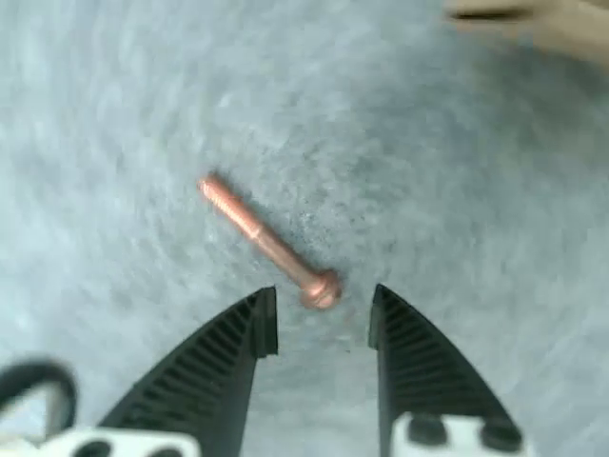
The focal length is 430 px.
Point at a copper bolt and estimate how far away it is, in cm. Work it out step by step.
Position in the image: (271, 243)
Edges: (214, 172), (334, 303)
Size in the image = √((334 − 214)² + (303 − 172)²) = 178 px
Real size ≈ 7.9 cm
Distance from the camera = focal length × real size ÷ size in the image = 430 × 7.9 ÷ 178 = 19.1 cm
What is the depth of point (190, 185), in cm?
17.5
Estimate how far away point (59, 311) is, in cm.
20.3
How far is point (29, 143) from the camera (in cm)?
16.7
